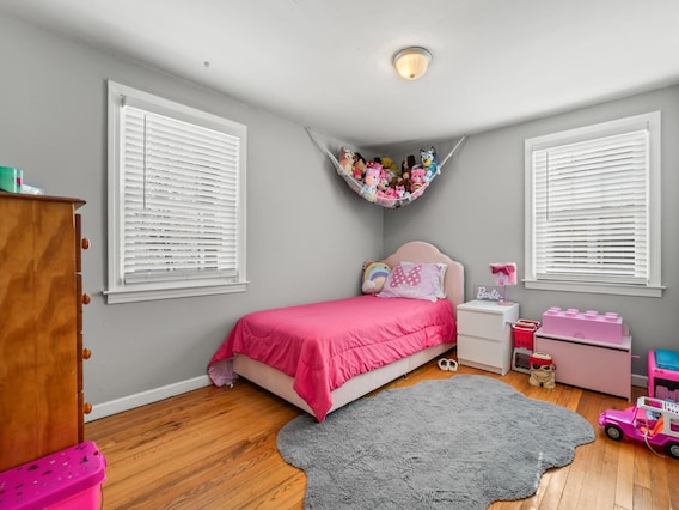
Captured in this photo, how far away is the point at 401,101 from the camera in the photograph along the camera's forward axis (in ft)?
9.19

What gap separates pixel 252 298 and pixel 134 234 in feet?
3.45

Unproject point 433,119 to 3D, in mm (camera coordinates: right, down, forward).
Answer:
(915, -1314, 3150)

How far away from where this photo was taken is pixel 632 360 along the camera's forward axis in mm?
2576

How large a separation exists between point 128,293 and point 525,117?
3615 millimetres

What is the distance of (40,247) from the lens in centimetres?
108

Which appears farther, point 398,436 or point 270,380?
point 270,380

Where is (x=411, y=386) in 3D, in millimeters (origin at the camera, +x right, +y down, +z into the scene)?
(588, 1055, 2630)

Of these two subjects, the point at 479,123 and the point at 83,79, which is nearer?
the point at 83,79

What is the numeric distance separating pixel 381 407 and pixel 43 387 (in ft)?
5.99

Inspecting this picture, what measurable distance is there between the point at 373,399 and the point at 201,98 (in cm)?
266

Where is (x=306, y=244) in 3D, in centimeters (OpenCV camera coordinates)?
(-33, -10, 343)

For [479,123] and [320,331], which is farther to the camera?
[479,123]

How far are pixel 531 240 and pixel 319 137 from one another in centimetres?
238

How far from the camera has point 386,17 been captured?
1803mm

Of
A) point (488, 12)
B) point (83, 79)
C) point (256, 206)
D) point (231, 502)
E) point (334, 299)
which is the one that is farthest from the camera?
point (334, 299)

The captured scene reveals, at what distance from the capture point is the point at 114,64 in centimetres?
226

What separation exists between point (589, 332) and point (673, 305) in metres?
0.67

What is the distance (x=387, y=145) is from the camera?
13.2 ft

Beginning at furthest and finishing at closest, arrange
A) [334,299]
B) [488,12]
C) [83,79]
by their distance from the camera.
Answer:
[334,299], [83,79], [488,12]

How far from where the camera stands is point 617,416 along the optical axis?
73.3 inches

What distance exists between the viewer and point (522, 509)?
1358 mm

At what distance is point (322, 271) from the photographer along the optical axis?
141 inches
